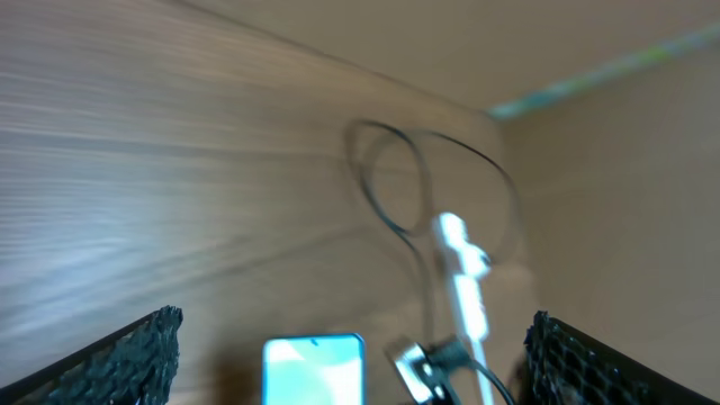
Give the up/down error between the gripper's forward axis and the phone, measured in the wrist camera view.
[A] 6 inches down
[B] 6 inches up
[A]
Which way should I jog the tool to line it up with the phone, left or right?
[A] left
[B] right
[A]
